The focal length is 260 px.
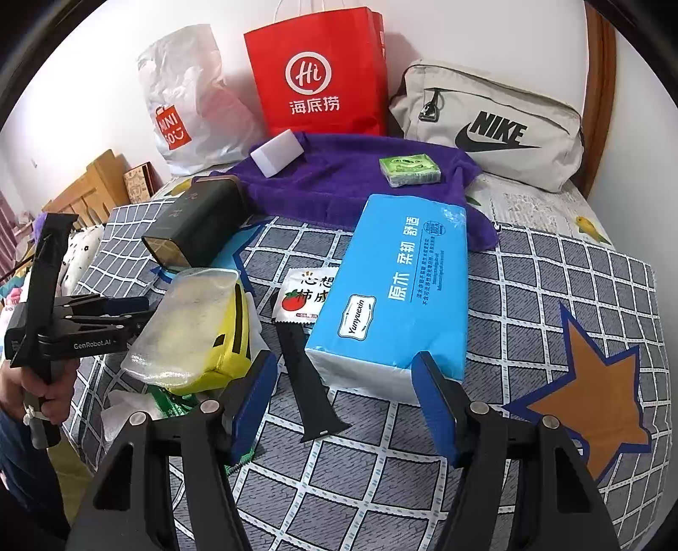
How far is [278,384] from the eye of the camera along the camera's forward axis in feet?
0.569

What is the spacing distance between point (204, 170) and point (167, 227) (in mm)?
328

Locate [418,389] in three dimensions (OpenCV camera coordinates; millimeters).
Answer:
(32, 43, 103)

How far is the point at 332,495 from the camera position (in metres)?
0.125

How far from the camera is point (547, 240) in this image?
0.740ft

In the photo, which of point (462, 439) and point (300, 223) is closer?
point (462, 439)

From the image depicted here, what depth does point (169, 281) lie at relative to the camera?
0.871 feet

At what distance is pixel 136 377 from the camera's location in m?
0.133

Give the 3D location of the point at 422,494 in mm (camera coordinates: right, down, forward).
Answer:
(45, 120, 112)

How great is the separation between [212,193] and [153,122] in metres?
0.370

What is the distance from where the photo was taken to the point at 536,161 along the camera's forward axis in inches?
11.60

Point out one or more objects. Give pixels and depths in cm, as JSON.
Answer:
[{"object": "green packet", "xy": [409, 170], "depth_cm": 31.1}, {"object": "blue tissue pack", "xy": [403, 293], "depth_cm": 14.7}, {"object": "red paper bag", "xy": [318, 72], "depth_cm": 32.6}, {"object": "small tomato-print sachet", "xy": [303, 297], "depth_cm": 22.0}, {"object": "white foam block", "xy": [278, 153], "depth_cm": 35.8}, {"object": "purple towel", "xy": [339, 187], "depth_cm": 33.1}]

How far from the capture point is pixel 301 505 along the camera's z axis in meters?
0.121

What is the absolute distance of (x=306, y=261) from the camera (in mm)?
255

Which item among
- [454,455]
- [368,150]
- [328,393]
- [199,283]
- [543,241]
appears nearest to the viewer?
[454,455]

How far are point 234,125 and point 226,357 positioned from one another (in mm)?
466

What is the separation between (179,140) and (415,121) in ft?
1.460

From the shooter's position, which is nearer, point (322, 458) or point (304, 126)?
point (322, 458)
